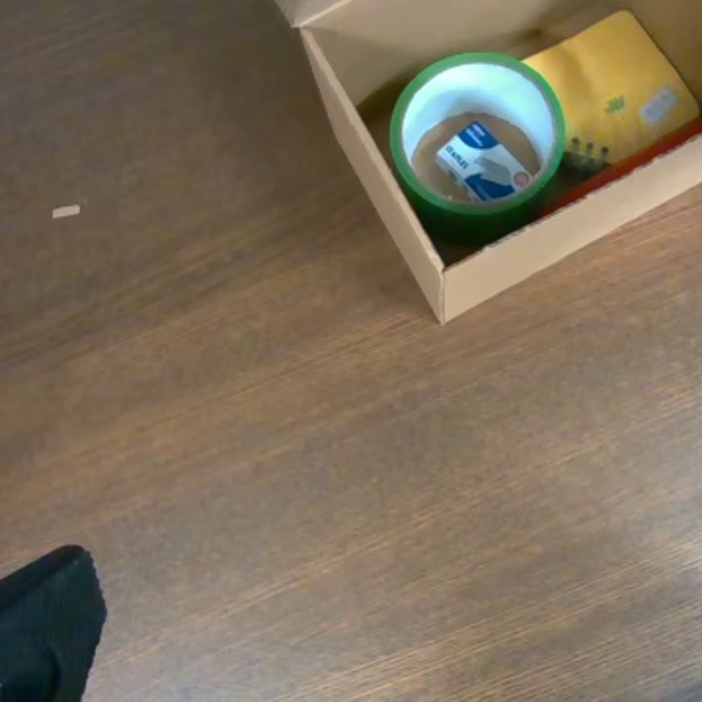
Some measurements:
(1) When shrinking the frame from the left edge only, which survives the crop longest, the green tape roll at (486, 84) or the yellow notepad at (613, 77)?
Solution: the yellow notepad
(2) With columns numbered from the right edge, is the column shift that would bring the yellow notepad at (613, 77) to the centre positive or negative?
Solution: positive
